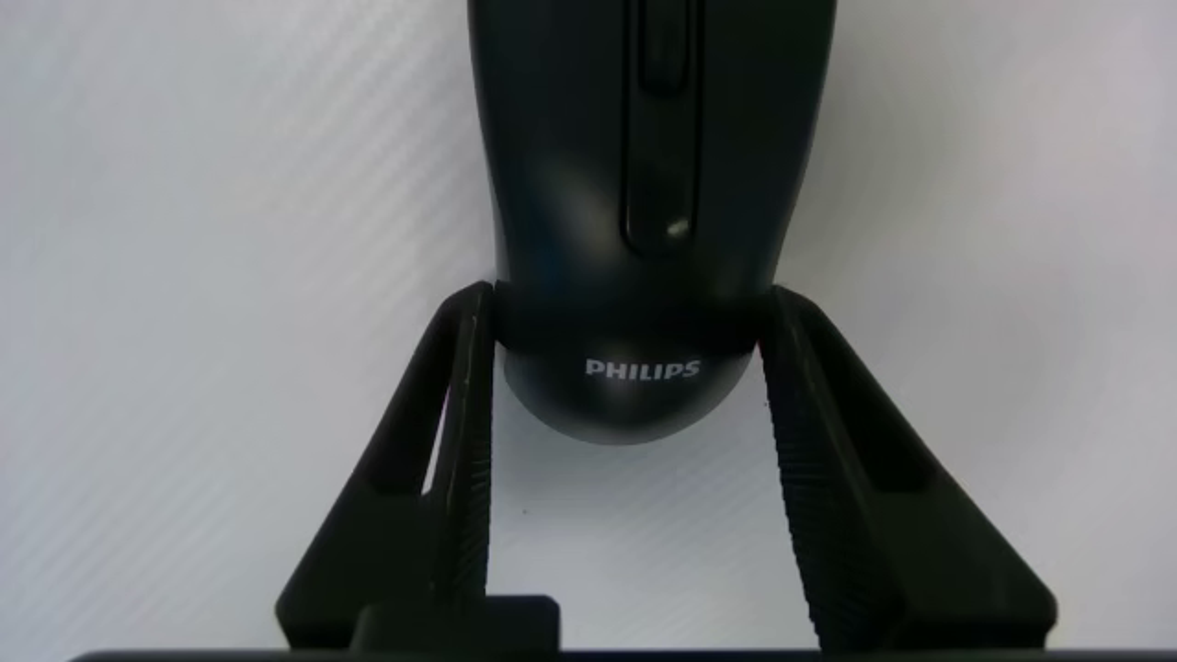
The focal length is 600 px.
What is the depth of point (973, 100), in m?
0.121
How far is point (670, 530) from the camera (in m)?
0.169
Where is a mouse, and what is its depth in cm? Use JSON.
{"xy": [648, 94], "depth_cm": 8.7}
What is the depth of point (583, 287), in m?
0.099
